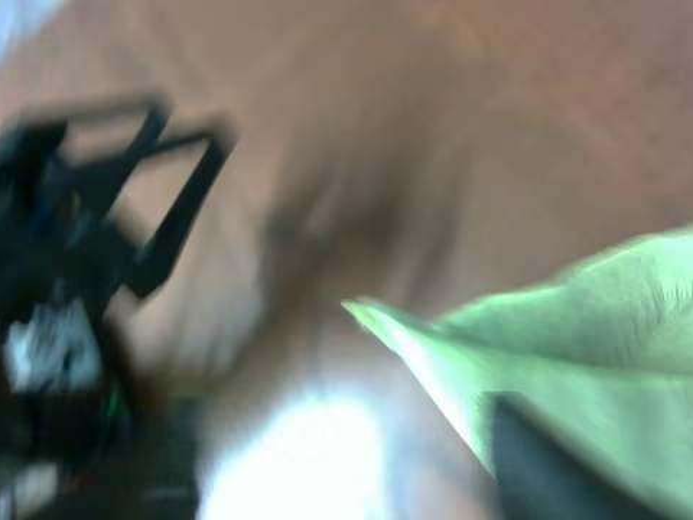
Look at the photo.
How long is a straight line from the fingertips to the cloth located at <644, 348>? 251mm
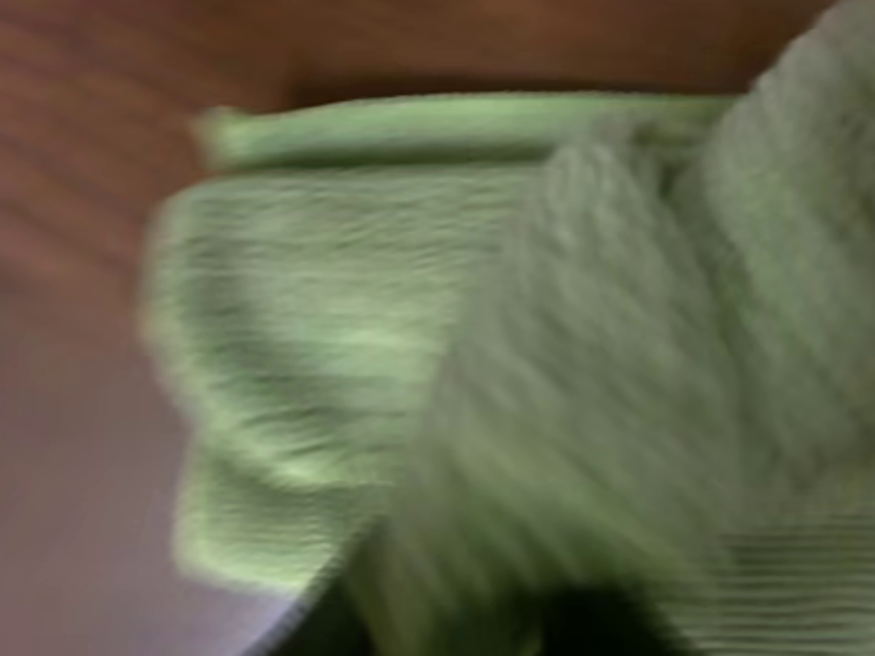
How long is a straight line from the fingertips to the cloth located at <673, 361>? 43mm
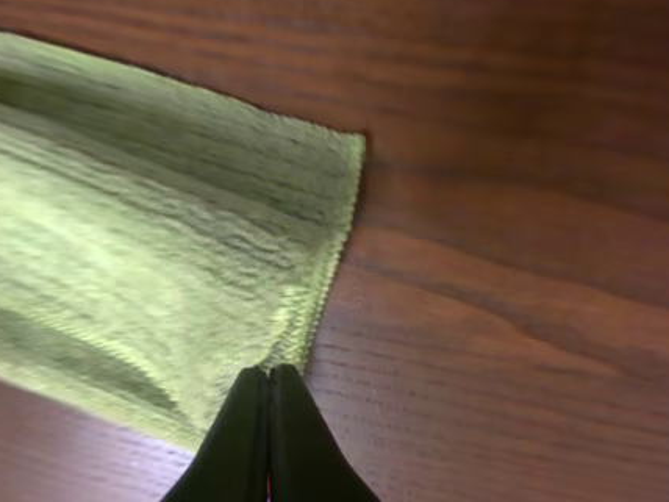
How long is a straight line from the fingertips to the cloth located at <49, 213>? 126mm
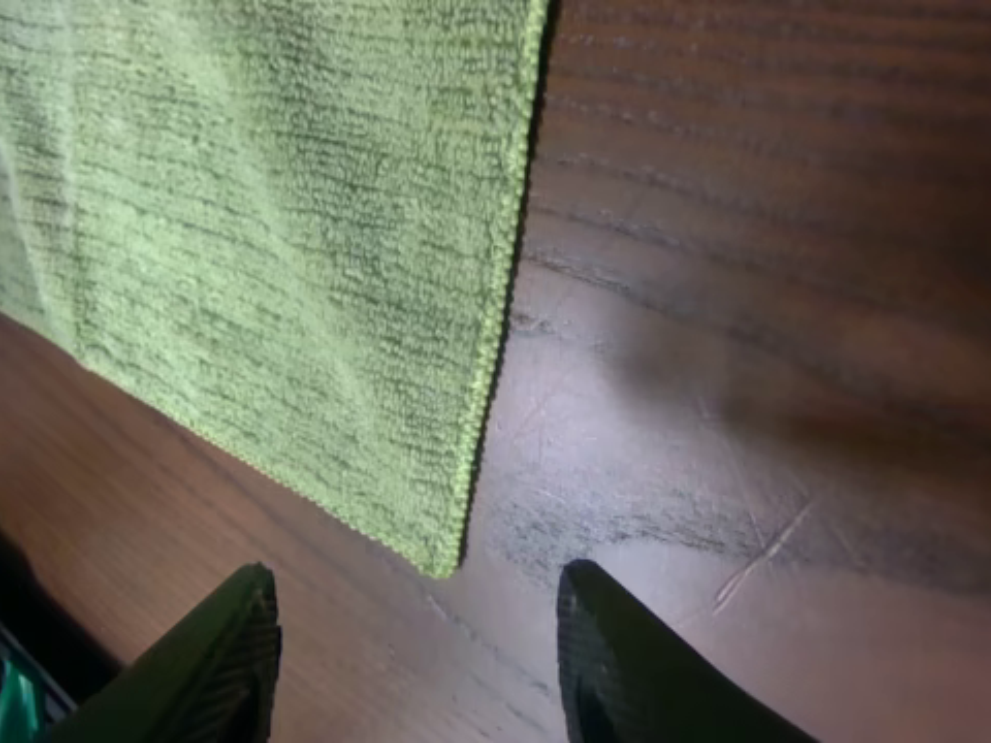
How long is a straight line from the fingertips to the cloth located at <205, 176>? 126mm
